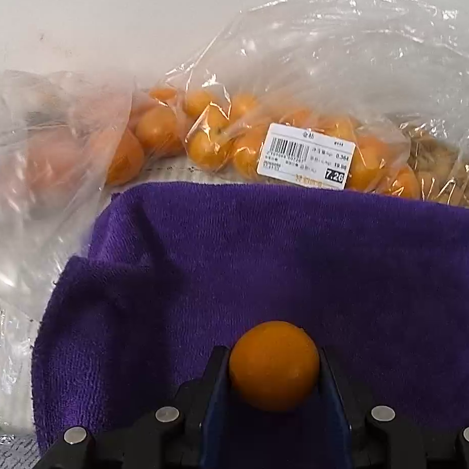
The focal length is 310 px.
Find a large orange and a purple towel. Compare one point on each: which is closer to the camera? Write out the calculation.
Large orange: at (274, 359), depth ≈ 10.3 cm
Purple towel: at (418, 291), depth ≈ 16.6 cm
Depths: 10.3 < 16.6
Closer: large orange
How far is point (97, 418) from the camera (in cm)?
8.0
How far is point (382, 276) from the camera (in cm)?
16.5
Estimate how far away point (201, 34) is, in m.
0.196
